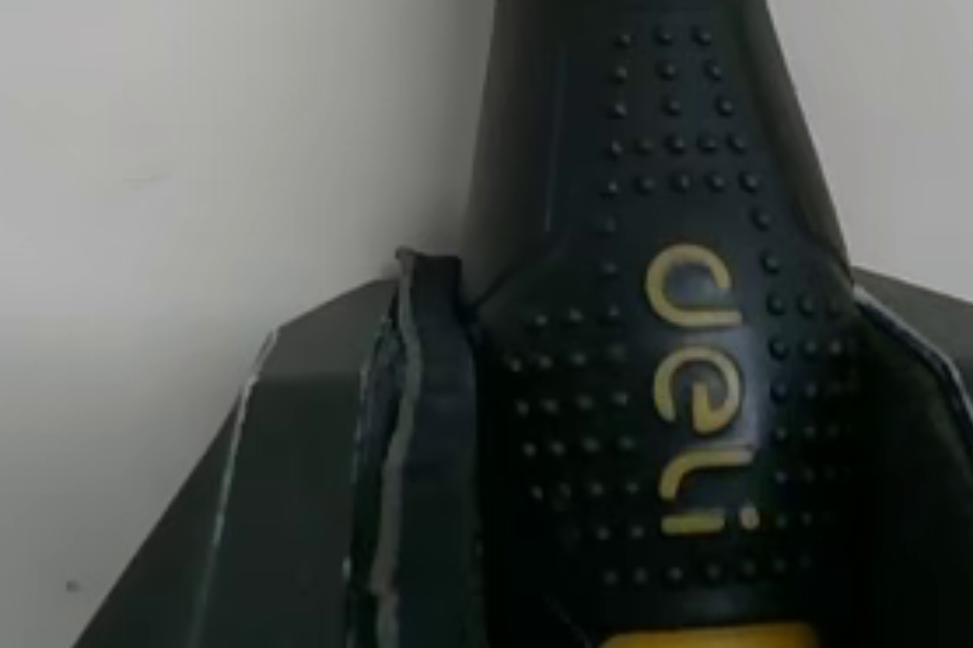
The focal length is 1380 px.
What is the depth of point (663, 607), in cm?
7.7
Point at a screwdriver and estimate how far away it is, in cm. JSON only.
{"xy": [659, 302], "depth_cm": 8.1}
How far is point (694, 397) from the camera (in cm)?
7.9
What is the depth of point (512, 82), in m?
0.09
